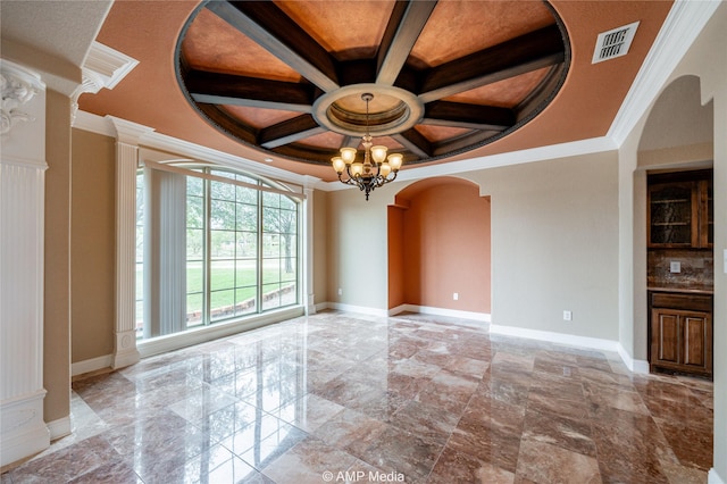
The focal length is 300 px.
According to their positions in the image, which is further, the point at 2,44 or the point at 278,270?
the point at 278,270

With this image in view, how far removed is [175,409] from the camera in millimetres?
2520

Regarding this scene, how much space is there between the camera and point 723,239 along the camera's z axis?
1594mm

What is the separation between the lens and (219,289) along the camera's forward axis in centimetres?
468

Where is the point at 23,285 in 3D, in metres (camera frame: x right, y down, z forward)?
(-2.24, 0.29, 1.97)

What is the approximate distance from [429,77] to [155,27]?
2123mm

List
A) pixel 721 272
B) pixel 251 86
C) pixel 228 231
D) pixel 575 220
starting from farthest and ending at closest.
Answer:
1. pixel 228 231
2. pixel 575 220
3. pixel 251 86
4. pixel 721 272

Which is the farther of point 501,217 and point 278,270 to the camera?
point 278,270

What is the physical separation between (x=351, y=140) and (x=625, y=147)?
131 inches

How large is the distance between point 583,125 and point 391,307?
4.17 meters

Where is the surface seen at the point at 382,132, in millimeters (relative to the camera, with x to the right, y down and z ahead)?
(226, -1325, 3617)

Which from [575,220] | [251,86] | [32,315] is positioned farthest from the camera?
[575,220]

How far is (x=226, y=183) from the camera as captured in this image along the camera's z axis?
15.3 feet

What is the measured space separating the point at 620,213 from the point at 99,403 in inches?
231

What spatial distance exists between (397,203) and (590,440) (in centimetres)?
445

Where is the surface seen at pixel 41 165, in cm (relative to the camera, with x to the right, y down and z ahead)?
(-218, -52, 203)

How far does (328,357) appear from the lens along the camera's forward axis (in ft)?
12.2

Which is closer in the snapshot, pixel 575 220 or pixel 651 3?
pixel 651 3

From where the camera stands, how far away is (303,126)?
3.67 meters

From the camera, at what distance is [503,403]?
2.61 metres

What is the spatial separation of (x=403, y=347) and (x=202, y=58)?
391 cm

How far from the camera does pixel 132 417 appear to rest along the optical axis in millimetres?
2404

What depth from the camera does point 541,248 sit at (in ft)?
14.1
